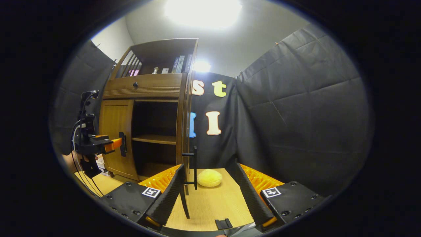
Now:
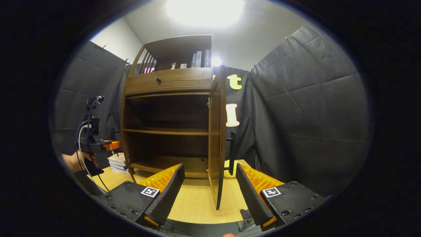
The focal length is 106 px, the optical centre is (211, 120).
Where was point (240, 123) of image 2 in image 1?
[222, 132]
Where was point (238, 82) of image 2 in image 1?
[223, 89]
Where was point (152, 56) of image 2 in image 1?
[137, 58]
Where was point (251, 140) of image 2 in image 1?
[232, 149]
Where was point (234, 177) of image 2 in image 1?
[213, 185]
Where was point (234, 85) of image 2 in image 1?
[218, 92]
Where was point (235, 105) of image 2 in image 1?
[218, 113]
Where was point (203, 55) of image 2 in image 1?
[185, 60]
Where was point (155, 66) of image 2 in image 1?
[139, 69]
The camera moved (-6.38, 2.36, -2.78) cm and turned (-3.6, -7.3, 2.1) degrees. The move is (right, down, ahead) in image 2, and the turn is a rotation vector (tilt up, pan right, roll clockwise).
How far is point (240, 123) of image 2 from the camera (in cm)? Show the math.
In image 1: (222, 132)
Lens distortion: small
Without the rotation = (222, 132) rotated by (3.6, 7.3, -2.1) degrees = (236, 125)
Disparity in x = 236 − 240 = -4 px, too small to triangulate
Depth by eye ≈ 133.9 cm
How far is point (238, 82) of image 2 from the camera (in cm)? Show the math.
In image 1: (223, 89)
Lens distortion: too large to triangulate
Depth by eye ≈ 140.9 cm
